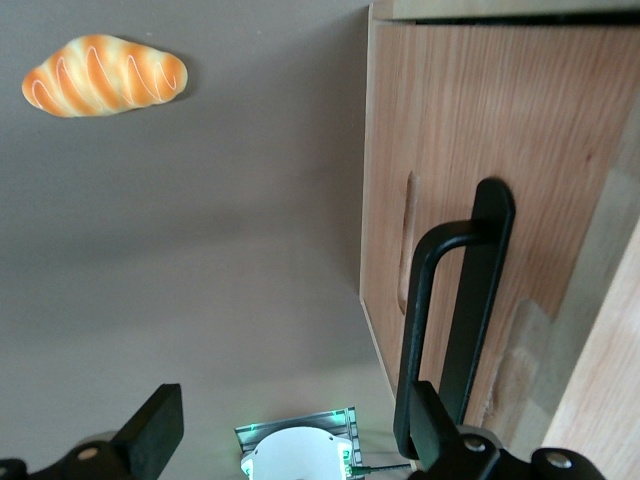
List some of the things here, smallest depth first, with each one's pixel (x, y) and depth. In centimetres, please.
1. wooden cabinet: [551, 112], 13.1 cm
2. toy bread: [91, 75], 32.1 cm

